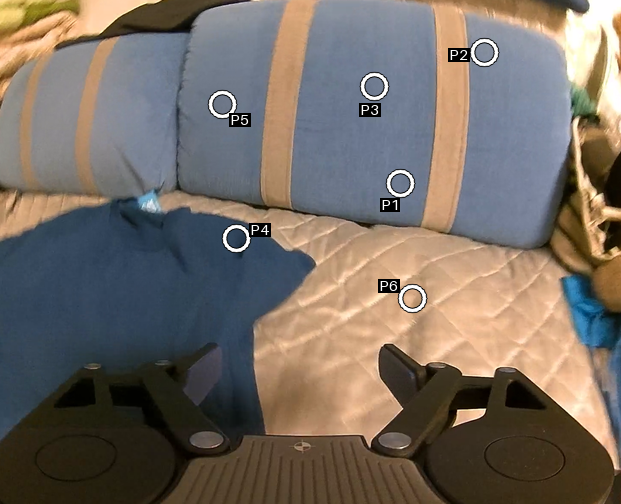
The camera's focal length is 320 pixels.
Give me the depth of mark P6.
About 29.2cm.
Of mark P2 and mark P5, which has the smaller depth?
Mark P2 is the nearer one.
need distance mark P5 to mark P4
Just about 20.9cm.
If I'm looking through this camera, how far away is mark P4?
It's about 33.2cm away.
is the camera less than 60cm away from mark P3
yes
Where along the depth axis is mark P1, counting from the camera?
Maybe 37.8cm.
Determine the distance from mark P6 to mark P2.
They're about 32.1cm apart.
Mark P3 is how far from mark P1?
Just about 12.4cm.
